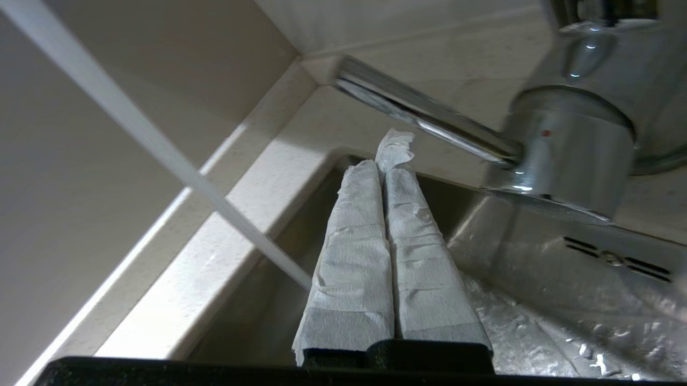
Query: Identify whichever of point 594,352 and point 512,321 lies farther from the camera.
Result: Point 512,321.
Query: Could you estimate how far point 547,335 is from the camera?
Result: ~32.1 cm.
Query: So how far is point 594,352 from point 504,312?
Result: ~8.1 cm.
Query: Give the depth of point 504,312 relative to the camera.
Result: ~35.5 cm.
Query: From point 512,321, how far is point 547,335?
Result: ~3.3 cm.
